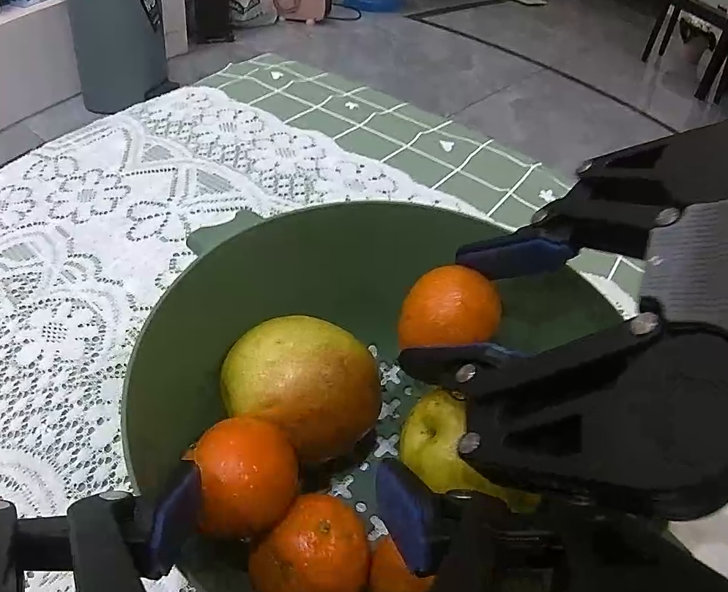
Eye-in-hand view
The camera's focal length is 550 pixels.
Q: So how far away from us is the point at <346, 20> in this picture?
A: The distance between the lens and the point at <346, 20> is 196.2 cm.
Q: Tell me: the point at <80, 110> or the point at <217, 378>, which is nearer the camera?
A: Of the two, the point at <80, 110> and the point at <217, 378>, the one nearest the camera is the point at <217, 378>.
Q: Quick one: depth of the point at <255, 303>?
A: Seen from the camera, the point at <255, 303> lies at a depth of 22.5 cm.
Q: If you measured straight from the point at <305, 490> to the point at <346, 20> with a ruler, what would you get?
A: The distance of the point at <305, 490> from the point at <346, 20> is about 209.1 cm.
